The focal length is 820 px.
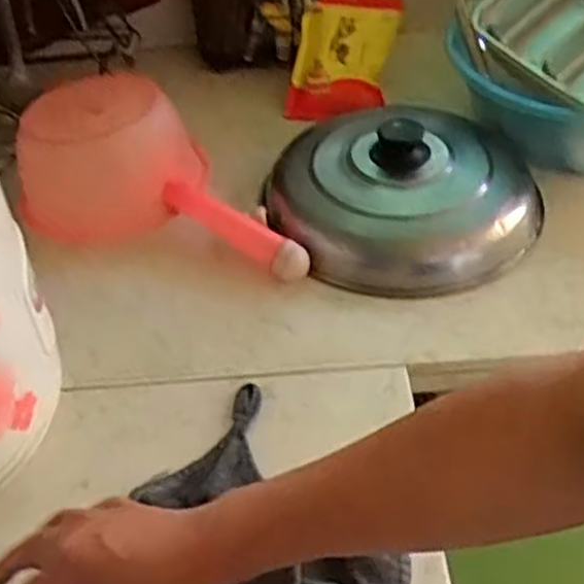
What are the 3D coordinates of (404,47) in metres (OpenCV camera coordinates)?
(0.158, -0.344, 1.137)

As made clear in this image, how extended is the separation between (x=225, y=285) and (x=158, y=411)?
13.8 cm

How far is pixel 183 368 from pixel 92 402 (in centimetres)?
7.7

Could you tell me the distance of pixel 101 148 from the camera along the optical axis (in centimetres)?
78.7

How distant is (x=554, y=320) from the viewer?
2.299 ft

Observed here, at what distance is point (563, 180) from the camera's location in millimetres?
854

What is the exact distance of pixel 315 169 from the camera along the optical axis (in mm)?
797

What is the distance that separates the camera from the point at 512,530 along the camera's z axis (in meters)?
0.40

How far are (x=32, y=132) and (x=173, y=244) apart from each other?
0.18 meters

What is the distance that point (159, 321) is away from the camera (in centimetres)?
70.8

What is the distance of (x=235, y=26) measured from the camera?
3.357 ft

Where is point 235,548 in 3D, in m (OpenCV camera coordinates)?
(-0.028, 0.129, 0.422)

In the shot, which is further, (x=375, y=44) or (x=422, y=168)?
(x=375, y=44)

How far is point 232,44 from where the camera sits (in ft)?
3.38

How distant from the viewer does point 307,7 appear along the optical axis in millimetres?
999

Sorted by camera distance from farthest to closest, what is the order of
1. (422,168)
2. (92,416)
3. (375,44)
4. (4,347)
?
(375,44) → (422,168) → (92,416) → (4,347)

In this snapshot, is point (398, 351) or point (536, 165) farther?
point (536, 165)

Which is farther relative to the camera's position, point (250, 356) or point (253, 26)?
point (253, 26)

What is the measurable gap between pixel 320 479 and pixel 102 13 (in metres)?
0.75

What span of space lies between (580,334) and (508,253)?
0.10 m

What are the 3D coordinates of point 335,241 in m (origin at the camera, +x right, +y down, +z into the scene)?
(0.040, -0.046, 0.750)

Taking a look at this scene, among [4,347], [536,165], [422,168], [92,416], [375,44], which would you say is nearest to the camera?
[4,347]

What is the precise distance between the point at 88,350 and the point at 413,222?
12.08 inches
